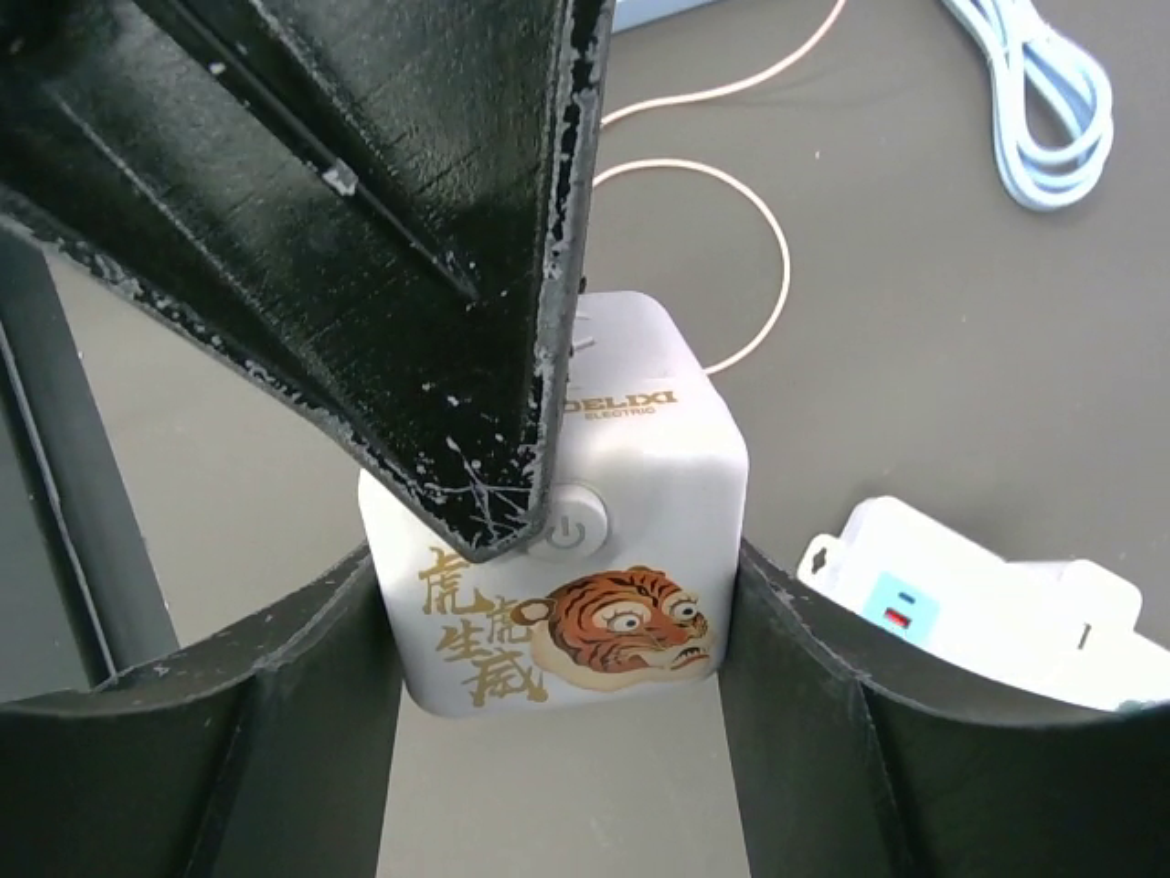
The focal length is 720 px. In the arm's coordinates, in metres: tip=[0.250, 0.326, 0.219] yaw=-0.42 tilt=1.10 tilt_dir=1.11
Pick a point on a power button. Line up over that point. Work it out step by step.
Power button: pixel (549, 549)
Going straight down, the gripper lands at: (567, 542)
Gap right in the picture ≈ -0.005 m
Gap up in the picture ≈ -0.006 m
Picture right, in the arm's axes = (cos(yaw), sin(yaw)) = (cos(-0.42), sin(-0.42)) = (0.913, -0.408)
Picture up, in the arm's axes = (-sin(yaw), cos(yaw)) = (0.408, 0.913)
Move = gap right * picture right + gap up * picture up = -0.005 * (0.913, -0.408) + (-0.006) * (0.408, 0.913) = (-0.007, -0.003) m
Target = tip + move = (0.250, 0.326) + (-0.007, -0.003) = (0.243, 0.323) m
Distance to move = sqrt((-0.007)^2 + (-0.003)^2) = 0.008 m
Already lined up (within 0.02 m)? 0.008 < 0.02, so yes
